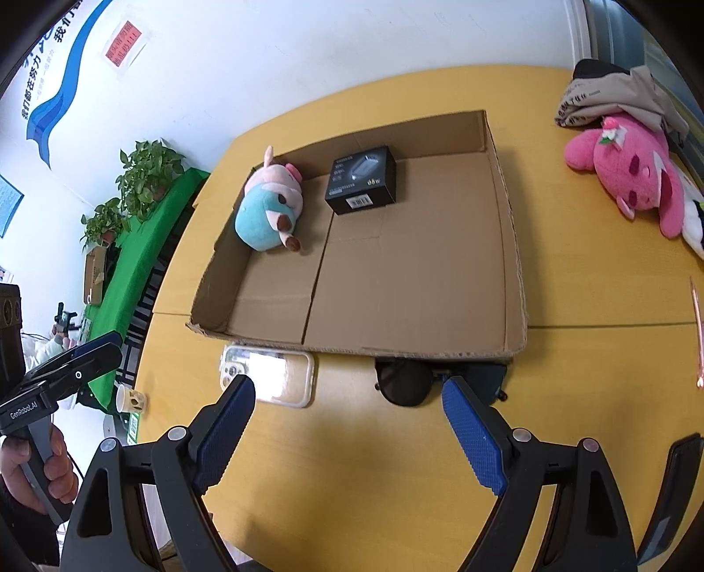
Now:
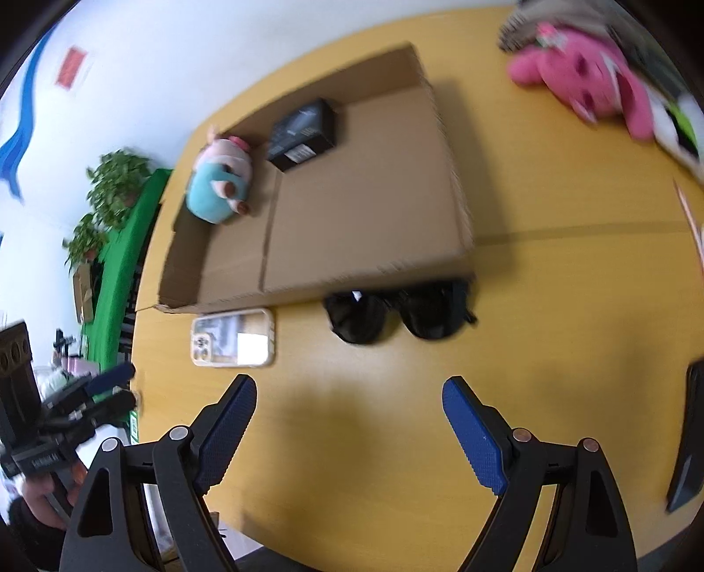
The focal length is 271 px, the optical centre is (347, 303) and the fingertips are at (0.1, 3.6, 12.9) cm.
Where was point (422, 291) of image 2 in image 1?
[463, 365]
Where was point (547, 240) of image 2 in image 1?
[576, 329]
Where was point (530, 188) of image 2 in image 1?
[570, 282]
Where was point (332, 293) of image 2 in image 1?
[382, 355]
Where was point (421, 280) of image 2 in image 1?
[467, 359]
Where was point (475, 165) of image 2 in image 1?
[526, 251]
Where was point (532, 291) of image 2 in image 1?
[556, 378]
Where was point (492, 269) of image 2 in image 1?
[526, 354]
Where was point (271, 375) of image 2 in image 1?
[304, 415]
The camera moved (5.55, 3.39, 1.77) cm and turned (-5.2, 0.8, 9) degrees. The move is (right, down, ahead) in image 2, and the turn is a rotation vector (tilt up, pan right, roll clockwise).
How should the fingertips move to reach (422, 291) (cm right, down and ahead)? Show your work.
Match in image 1: (463, 365)
Lens distortion: too large to triangulate
Estimated depth: about 24.0 cm
Right of the camera: about 6.8 cm
Down from the camera: about -1.1 cm
Offset = (right, down, depth) - fingertips = (6.8, -1.1, 24.0) - (0.1, 3.6, 12.9) = (6.7, -4.7, 11.1) cm
Between the fingers? no
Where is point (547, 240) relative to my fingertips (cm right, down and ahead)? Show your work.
Match in image 1: (576, 329)
Lens distortion: too large to triangulate
Estimated depth: about 19.9 cm
Right of the camera: about 18.8 cm
Down from the camera: about -6.0 cm
Offset = (right, down, depth) - fingertips = (18.8, -6.0, 19.9) - (0.1, 3.6, 12.9) = (18.7, -9.6, 7.0) cm
Between the fingers? no
